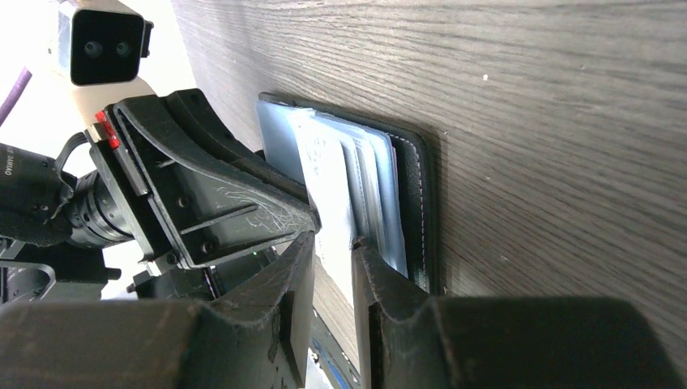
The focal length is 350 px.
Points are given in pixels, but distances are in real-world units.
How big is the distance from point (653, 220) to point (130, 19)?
0.794 ft

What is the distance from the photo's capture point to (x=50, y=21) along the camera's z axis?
180mm

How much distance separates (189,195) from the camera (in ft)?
0.645

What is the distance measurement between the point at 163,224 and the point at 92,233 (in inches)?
3.07

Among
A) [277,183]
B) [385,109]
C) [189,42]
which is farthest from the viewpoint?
[189,42]

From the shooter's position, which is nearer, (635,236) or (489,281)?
(635,236)

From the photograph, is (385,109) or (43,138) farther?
(43,138)

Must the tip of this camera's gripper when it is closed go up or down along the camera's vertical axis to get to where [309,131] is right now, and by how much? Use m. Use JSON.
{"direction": "up", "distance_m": 0.048}

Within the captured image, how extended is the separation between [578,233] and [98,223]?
0.255 metres

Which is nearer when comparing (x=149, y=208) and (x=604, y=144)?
(x=604, y=144)

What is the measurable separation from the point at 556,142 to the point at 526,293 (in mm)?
43

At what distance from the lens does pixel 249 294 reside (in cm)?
8.1

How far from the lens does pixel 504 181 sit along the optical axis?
0.086m

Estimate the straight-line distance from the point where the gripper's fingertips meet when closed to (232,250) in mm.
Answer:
74

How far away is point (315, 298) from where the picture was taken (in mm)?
314

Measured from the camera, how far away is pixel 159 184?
0.187m

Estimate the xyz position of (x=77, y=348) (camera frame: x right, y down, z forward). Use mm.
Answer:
(-23, 13, 31)

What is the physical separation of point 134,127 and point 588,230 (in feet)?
0.649

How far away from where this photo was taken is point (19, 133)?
48.8 cm

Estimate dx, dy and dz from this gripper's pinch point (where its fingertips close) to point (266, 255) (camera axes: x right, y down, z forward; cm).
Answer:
(-8.4, 5.0, 26.9)

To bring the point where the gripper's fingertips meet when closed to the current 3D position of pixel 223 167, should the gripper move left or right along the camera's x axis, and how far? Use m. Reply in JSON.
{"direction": "left", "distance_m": 0.059}

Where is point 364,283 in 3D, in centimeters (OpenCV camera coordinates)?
(0.7, 2.2, 9.1)

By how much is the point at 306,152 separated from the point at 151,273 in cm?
11.3

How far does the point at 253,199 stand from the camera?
184 mm

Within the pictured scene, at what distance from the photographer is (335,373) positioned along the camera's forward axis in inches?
13.77

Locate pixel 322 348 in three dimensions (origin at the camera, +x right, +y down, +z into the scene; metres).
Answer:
(-0.018, 0.156, 0.363)

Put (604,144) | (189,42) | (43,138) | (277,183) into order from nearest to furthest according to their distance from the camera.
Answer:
(604,144) → (277,183) → (189,42) → (43,138)
